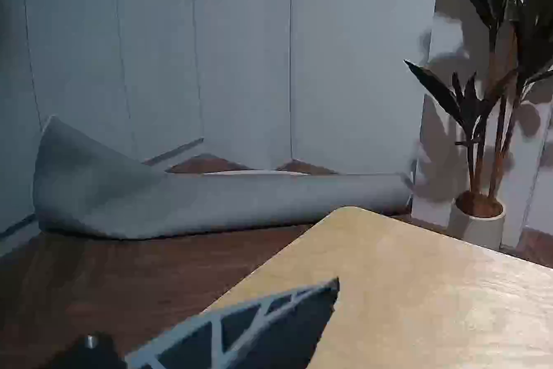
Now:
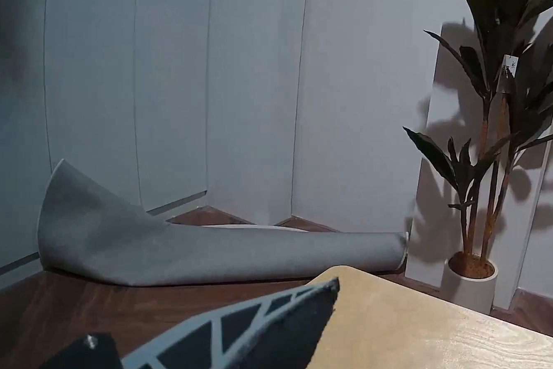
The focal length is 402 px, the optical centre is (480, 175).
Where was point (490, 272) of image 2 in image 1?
[498, 211]
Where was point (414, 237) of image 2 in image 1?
[420, 177]
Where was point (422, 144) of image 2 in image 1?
[425, 79]
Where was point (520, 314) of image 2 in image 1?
[529, 252]
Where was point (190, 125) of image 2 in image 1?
[181, 70]
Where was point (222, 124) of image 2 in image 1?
[213, 67]
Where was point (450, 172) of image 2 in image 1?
[456, 108]
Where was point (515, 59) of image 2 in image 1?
out of view
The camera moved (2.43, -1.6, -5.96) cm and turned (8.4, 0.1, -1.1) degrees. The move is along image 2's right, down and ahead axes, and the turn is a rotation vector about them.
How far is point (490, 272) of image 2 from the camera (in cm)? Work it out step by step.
Match in image 1: (498, 211)
Lens distortion: small
With the camera's turn undone = (498, 211) rotated by (-8.4, -0.1, 1.1) degrees = (496, 272)
Disparity in x = 496 - 490 = 6 px, too small to triangulate
Depth by eye ≈ 160.8 cm
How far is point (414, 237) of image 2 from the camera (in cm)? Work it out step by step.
Match in image 1: (420, 177)
Lens distortion: small
With the camera's turn undone = (420, 177) rotated by (-8.4, -0.1, 1.1) degrees = (418, 235)
Disparity in x = 418 - 414 = 4 px, too small to triangulate
Depth by eye ≈ 178.8 cm
